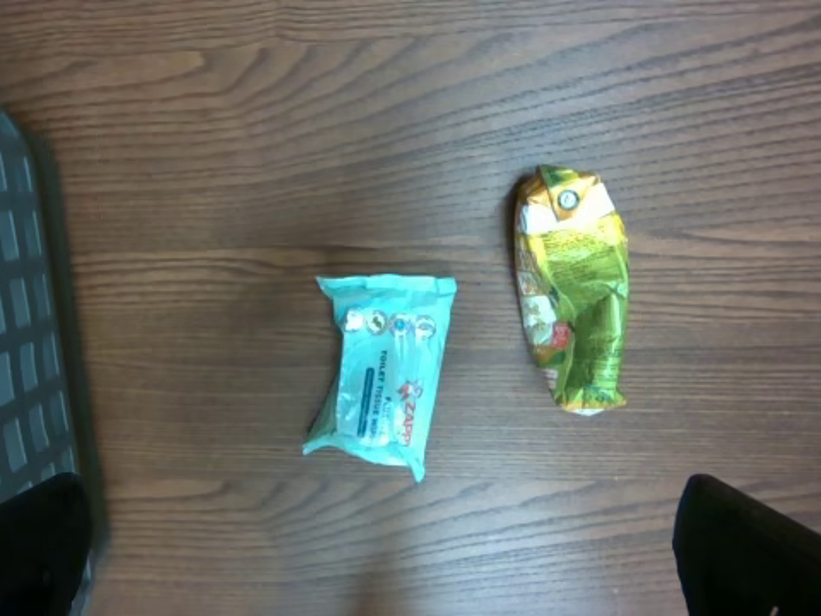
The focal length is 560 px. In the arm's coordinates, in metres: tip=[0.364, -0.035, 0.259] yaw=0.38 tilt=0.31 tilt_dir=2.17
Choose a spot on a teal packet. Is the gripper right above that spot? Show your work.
Teal packet: pixel (392, 308)
Spot straight below the gripper: (400, 303)
Offset right in the image ≈ -0.005 m
Offset up in the image ≈ -0.004 m
Image right, in the arm's axes = (cos(yaw), sin(yaw)) = (cos(0.38), sin(0.38)) = (0.929, 0.371)
Image up, in the arm's axes = (-sin(yaw), cos(yaw)) = (-0.371, 0.929)
Move = offset right * image right + offset up * image up = -0.005 * (0.929, 0.371) + (-0.004) * (-0.371, 0.929) = (-0.003, -0.006) m
Goal = tip + move = (0.364, -0.035) + (-0.003, -0.006) = (0.361, -0.041) m
Length of the move = sqrt((-0.003)^2 + (-0.006)^2) = 0.007 m
Lined up (within 0.02 m)? 0.007 < 0.02, so yes
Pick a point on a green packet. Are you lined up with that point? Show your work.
Green packet: pixel (570, 231)
Spot straight below the gripper: (400, 303)
Offset right in the image ≈ 0.090 m
Offset up in the image ≈ 0.044 m
Image right, in the arm's axes = (cos(yaw), sin(yaw)) = (cos(0.38), sin(0.38)) = (0.929, 0.371)
Image up, in the arm's axes = (-sin(yaw), cos(yaw)) = (-0.371, 0.929)
Move = offset right * image right + offset up * image up = 0.090 * (0.929, 0.371) + 0.044 * (-0.371, 0.929) = (0.067, 0.074) m
Goal = tip + move = (0.364, -0.035) + (0.067, 0.074) = (0.431, 0.039) m
Length of the move = sqrt(0.067^2 + 0.074^2) = 0.100 m
Lined up (within 0.02 m)? 0.100 >= 0.02, so no
